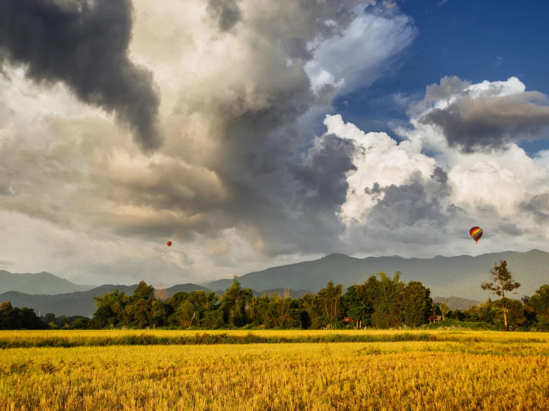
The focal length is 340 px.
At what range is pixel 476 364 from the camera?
17.6 m

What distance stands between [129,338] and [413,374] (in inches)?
1212

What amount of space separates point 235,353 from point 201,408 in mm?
15850

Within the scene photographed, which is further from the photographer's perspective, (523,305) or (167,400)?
(523,305)

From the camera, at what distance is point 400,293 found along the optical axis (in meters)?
81.8

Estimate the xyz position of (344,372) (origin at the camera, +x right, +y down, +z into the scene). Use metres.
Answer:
(2.86, 7.05, 14.66)

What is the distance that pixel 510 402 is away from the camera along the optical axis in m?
10.2

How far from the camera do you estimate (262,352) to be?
2422 cm

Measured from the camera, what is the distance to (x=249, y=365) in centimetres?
1711

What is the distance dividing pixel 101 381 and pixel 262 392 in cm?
635

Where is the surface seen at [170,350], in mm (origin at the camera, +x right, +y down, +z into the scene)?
(-8351, 11548, 26200)

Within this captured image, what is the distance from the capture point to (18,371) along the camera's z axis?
14434mm

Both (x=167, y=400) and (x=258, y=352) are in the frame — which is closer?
(x=167, y=400)

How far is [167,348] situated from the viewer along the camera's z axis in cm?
2880

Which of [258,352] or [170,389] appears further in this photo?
[258,352]

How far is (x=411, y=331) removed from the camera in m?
50.1

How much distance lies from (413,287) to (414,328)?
11.0m

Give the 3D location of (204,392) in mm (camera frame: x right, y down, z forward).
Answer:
(-2312, 6045, 10737)

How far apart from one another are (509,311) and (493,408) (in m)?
72.5

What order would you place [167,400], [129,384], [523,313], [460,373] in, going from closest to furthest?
[167,400] < [129,384] < [460,373] < [523,313]

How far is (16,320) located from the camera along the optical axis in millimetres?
72520

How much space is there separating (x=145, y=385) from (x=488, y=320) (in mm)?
83062

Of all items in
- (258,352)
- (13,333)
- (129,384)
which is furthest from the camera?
(13,333)
